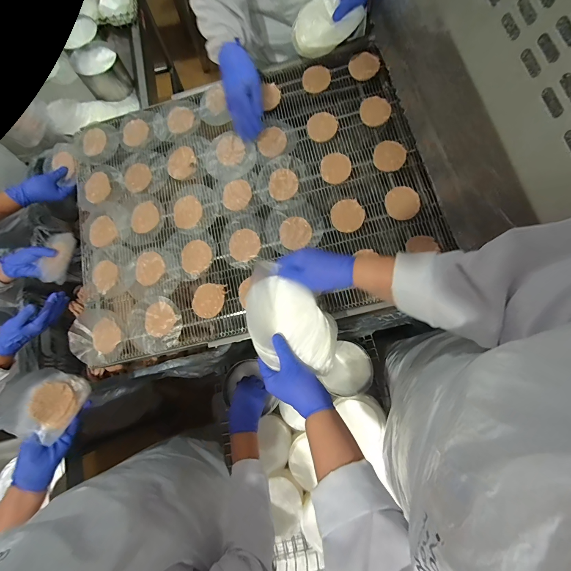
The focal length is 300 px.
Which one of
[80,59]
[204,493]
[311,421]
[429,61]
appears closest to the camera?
[311,421]

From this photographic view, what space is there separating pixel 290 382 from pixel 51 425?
0.49 meters

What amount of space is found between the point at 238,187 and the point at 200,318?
0.30 meters

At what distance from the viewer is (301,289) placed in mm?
483

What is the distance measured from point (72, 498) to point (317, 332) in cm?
48.0

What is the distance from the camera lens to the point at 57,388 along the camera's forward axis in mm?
585

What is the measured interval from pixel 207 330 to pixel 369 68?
2.247 feet

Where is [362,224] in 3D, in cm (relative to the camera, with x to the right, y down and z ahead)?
(15.8, -12.5, 61.1)

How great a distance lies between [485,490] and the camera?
0.533 ft

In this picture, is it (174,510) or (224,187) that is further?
(224,187)

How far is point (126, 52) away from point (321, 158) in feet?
3.40

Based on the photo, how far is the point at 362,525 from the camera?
324mm

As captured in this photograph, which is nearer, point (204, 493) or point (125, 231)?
point (204, 493)

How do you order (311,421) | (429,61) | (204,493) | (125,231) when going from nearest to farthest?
(311,421) < (429,61) < (204,493) < (125,231)

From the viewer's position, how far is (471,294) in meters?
0.35

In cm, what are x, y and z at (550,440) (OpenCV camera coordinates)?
(13.9, 8.1, 15.6)

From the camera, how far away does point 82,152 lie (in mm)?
743

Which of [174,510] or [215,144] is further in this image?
[215,144]

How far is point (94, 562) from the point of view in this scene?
34.8 centimetres

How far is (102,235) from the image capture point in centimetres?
68.7

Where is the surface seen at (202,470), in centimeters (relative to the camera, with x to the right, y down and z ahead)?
(-19.3, 43.0, 69.1)

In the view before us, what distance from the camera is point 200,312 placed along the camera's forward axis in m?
0.62

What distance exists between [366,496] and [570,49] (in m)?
0.54
